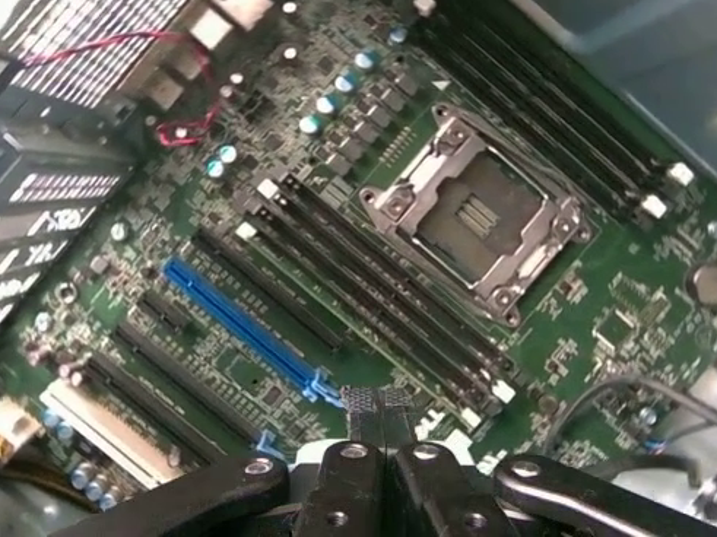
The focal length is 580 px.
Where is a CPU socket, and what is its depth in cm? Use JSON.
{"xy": [482, 209], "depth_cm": 28.7}
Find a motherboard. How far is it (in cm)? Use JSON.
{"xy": [411, 202], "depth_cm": 28.2}
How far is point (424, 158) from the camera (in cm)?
28.3
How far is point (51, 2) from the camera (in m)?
0.170
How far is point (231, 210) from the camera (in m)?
0.285
